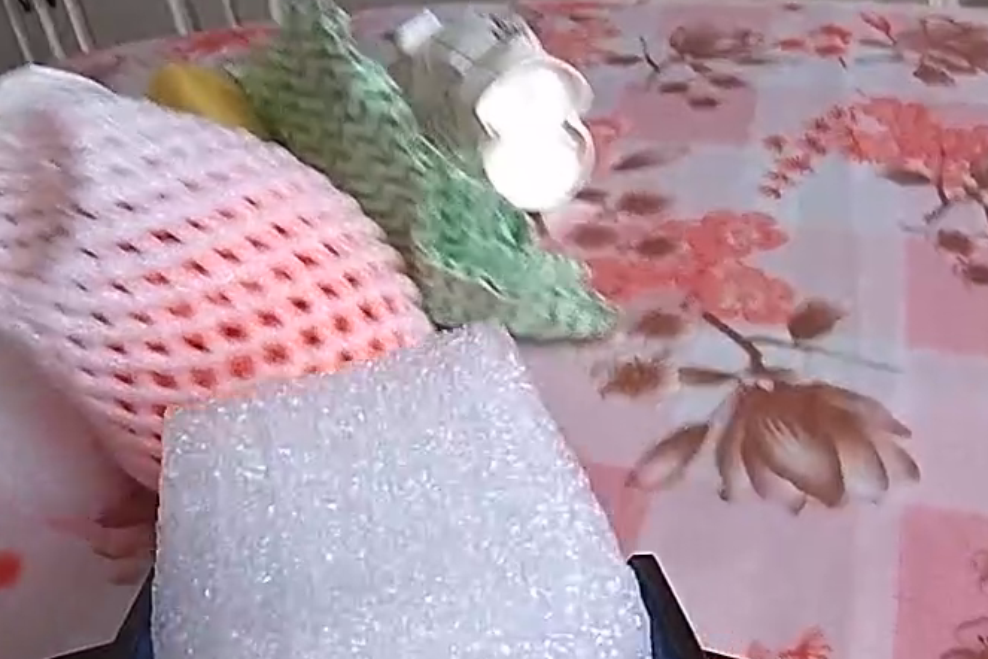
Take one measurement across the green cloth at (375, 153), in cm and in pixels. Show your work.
Actual size ≈ 10.4 cm
Opposite edges: (271, 42), (547, 337)
Apparent size = √((547 − 271)² + (337 − 42)²) = 404 px
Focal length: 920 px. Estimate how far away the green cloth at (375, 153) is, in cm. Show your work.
Depth = focal length × actual size / apparent size = 920 × 10.4 / 404 = 23.7 cm
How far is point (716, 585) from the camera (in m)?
0.173
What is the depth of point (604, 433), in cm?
21.3
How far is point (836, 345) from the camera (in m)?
0.218
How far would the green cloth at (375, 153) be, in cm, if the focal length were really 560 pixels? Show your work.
Depth = focal length × actual size / apparent size = 560 × 10.4 / 404 = 14.4 cm
